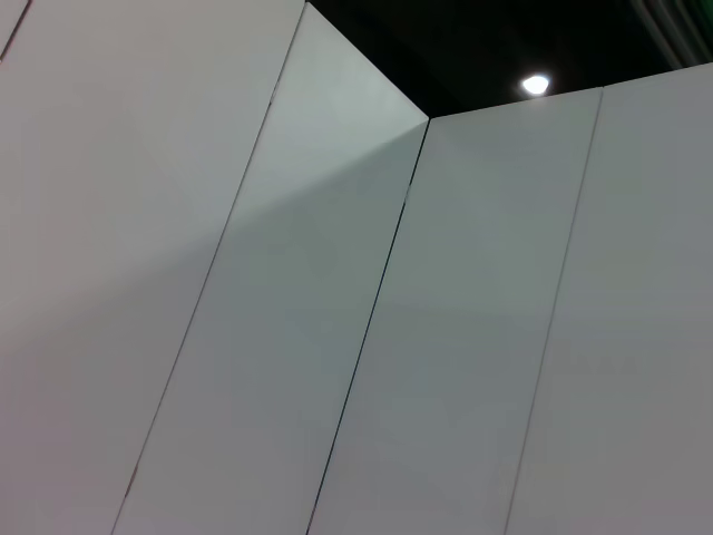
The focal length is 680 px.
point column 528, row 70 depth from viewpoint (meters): 3.594
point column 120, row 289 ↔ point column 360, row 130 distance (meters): 0.599
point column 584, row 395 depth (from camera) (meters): 1.048
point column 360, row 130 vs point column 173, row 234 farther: point column 360, row 130
